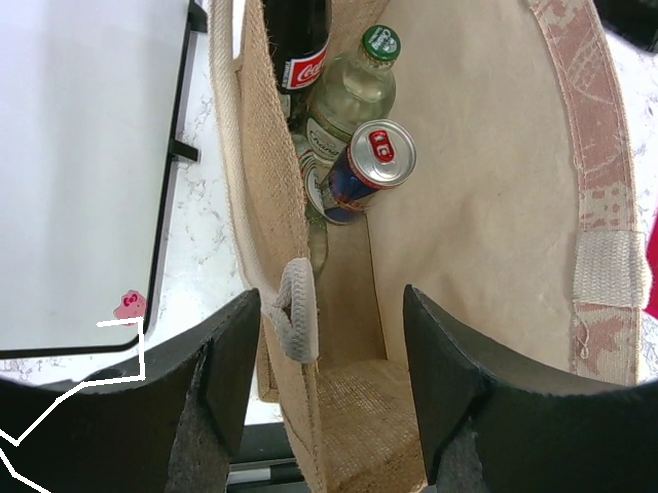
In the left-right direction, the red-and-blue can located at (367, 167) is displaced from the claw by one inch right.
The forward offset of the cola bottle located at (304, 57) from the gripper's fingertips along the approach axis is eight inches.
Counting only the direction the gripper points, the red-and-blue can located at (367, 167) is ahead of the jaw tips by six inches.
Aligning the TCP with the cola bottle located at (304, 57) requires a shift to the left.
